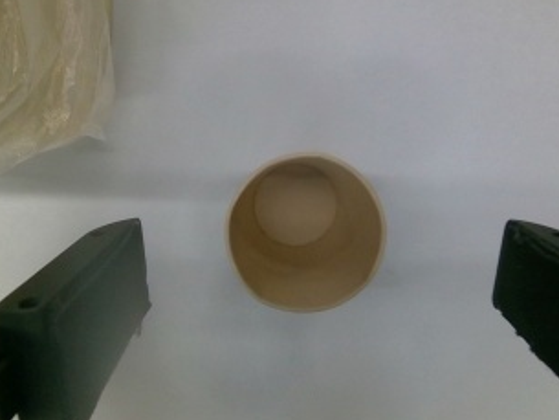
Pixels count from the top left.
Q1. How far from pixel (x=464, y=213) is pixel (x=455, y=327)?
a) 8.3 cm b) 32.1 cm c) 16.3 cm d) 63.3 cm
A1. a)

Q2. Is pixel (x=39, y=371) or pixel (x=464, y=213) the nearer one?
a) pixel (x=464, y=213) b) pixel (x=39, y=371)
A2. b)

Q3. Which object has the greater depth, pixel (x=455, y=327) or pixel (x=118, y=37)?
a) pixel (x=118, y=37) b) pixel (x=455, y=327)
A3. b)

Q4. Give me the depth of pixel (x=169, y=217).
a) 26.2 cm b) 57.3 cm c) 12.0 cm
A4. a)

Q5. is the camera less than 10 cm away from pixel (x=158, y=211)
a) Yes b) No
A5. b)

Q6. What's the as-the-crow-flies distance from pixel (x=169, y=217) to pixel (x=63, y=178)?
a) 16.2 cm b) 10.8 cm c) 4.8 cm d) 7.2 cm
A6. d)

